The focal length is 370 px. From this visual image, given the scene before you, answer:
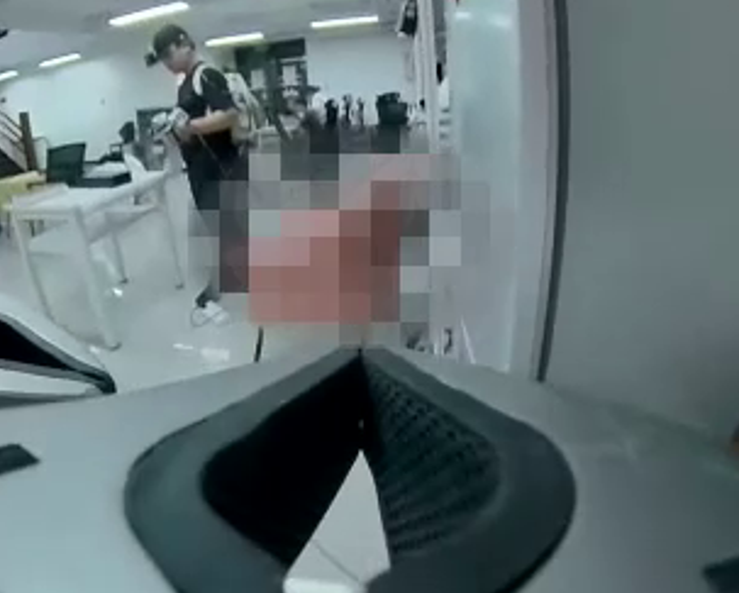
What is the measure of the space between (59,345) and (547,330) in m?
0.482

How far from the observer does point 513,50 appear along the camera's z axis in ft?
0.978

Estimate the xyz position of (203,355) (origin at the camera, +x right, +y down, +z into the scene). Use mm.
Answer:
(-813, 323, 1819)

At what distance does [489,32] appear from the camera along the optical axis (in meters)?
0.360

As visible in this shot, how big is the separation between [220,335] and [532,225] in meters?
1.867

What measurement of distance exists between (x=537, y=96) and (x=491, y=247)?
0.237 meters

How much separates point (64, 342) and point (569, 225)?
0.451m

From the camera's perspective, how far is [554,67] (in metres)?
0.295

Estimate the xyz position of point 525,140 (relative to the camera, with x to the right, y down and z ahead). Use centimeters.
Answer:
(16.3, -15.0, 33.5)

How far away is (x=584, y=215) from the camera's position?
1.246 feet

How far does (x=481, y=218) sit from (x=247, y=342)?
1.609 m

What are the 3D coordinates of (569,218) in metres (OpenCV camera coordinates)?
(0.226, -0.076, 0.382)

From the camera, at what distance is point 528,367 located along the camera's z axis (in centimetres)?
48.6

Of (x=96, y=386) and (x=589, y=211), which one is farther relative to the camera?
(x=589, y=211)

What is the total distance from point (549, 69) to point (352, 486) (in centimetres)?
126.9

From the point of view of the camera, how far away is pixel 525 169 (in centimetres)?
35.2

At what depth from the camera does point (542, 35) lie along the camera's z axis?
0.911ft

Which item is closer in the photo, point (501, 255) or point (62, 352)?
point (62, 352)

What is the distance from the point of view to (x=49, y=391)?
0.133m

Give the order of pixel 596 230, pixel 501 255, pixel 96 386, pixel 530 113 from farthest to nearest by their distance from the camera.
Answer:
1. pixel 501 255
2. pixel 596 230
3. pixel 530 113
4. pixel 96 386

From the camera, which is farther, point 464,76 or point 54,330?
point 464,76

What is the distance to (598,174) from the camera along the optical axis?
0.354 meters

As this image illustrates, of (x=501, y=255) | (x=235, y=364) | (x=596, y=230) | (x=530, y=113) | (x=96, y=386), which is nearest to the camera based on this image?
(x=96, y=386)
